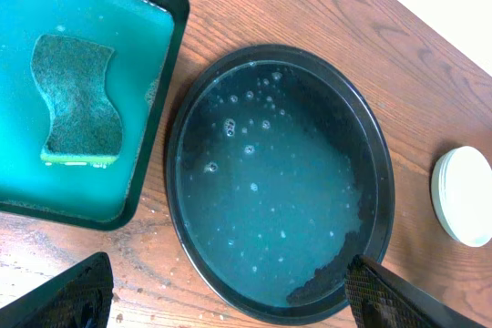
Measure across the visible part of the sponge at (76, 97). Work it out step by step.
Physical size ≈ 11.9 cm
Edge pixels: (70, 37), (84, 164)
Size in the image = sqrt((84 - 70)^2 + (164 - 37)^2) = 128 px
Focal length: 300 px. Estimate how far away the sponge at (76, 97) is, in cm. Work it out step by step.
Distance = focal length * physical size / size in the image = 300 * 11.9 / 128 = 27.9 cm
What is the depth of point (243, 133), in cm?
37.2
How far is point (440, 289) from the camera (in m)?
0.51
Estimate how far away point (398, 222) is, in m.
0.48
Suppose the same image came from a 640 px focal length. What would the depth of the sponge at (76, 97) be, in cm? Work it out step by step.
Distance = focal length * physical size / size in the image = 640 * 11.9 / 128 = 59.5 cm
